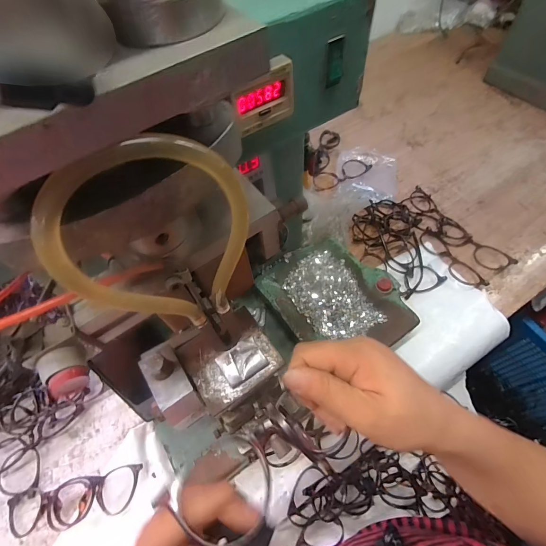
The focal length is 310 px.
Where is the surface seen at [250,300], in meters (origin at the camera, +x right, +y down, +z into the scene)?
(-0.035, 0.045, 0.499)

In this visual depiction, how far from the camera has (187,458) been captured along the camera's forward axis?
388 mm

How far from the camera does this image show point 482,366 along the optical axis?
1198 millimetres

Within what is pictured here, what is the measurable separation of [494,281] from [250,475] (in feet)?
1.789

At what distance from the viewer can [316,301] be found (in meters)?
0.466

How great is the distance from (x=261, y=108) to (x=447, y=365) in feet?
1.506

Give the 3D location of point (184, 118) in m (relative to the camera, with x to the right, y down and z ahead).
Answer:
(-0.040, -0.070, 0.140)

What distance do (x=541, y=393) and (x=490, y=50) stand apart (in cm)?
120.4

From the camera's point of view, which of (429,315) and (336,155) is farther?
(336,155)

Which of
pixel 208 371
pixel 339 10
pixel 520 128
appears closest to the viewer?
pixel 339 10

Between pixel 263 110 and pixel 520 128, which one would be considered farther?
pixel 520 128

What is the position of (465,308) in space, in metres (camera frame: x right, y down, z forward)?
(0.335, 0.061, 0.540)

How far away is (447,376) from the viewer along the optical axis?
468 millimetres

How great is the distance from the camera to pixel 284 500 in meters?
0.384

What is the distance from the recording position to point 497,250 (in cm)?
62.5

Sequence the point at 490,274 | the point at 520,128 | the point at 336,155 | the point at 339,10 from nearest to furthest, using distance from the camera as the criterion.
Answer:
1. the point at 339,10
2. the point at 490,274
3. the point at 336,155
4. the point at 520,128

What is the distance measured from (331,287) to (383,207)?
0.958ft

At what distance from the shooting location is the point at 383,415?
0.197 metres

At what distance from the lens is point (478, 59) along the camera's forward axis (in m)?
1.104

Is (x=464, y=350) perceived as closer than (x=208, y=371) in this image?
No

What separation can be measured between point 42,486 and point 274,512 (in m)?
0.322

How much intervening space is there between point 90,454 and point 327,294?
411mm

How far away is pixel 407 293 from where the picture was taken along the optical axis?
0.540 metres
